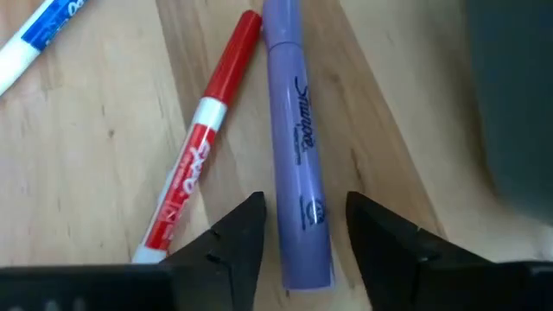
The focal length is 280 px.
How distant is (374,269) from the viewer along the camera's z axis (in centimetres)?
8.0

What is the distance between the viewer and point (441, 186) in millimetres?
110

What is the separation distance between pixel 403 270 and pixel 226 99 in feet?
0.267

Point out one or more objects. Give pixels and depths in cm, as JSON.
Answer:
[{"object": "purple marker", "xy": [298, 147], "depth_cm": 9.2}, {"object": "red marker", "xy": [194, 164], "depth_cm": 10.2}]

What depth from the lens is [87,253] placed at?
0.328 ft

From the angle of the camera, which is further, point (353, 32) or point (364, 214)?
point (353, 32)

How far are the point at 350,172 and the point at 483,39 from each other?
0.072 metres

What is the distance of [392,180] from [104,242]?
111mm

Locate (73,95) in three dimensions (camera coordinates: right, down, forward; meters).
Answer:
(-0.086, -0.025, 0.115)

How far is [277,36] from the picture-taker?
10.5 centimetres

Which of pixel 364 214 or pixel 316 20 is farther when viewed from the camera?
pixel 316 20

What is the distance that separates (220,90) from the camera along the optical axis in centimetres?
10.7

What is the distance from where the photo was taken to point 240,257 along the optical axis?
69 millimetres

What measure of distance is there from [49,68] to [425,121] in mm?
160

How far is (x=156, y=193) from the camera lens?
10.6 cm

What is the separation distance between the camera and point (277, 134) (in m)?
0.095

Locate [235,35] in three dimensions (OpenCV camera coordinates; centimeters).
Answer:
(-1.9, -4.9, 11.3)

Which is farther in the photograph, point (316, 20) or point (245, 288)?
point (316, 20)
